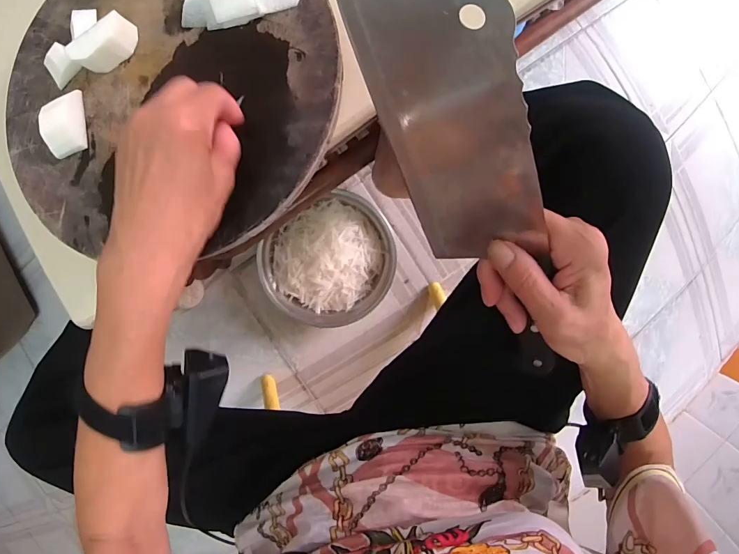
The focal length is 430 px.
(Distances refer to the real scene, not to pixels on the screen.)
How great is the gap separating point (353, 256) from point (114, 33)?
0.545 metres

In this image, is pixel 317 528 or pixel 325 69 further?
pixel 317 528

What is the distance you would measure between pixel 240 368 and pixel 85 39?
704 millimetres

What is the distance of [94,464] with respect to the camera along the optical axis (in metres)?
0.215

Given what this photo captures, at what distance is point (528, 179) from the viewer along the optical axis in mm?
212

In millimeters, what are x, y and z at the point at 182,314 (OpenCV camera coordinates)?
(-376, 79, 810)

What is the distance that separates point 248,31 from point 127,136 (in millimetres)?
134

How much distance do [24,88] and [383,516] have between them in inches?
19.20

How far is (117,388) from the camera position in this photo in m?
0.209

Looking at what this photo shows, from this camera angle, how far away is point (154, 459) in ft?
0.792

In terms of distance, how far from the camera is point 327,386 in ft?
2.808

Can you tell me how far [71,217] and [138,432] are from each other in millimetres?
190

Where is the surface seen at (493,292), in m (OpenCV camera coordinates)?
(0.080, 0.011, 0.267)

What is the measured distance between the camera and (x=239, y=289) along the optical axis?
80.5 cm

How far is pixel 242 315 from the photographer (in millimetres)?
813

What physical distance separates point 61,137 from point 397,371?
1.287 ft

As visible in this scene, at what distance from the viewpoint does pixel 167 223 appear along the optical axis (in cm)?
20.4

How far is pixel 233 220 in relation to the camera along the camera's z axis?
0.287m

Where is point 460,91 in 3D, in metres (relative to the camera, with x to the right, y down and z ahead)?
(0.048, -0.088, 0.193)
